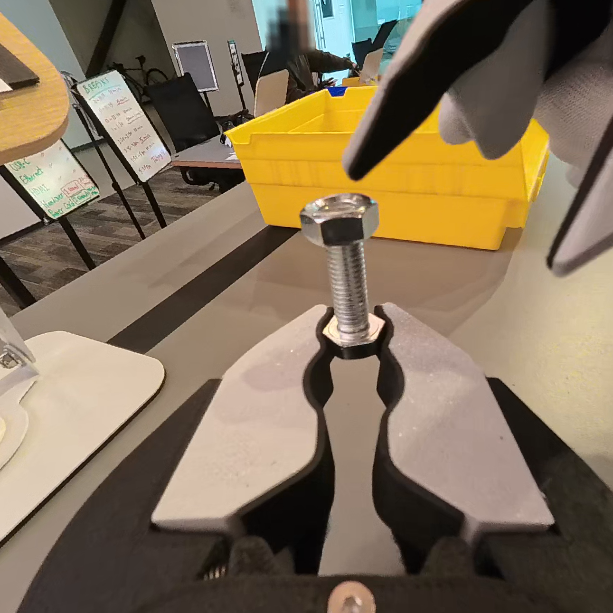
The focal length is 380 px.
The surface at (x=174, y=85) lies at roughly 3.0 m from the camera.
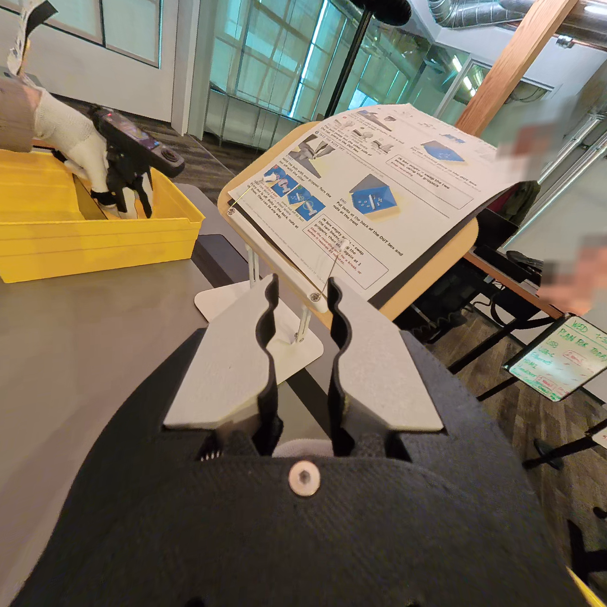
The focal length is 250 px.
The surface at (x=6, y=506) lies at roughly 0.2 m from the camera.
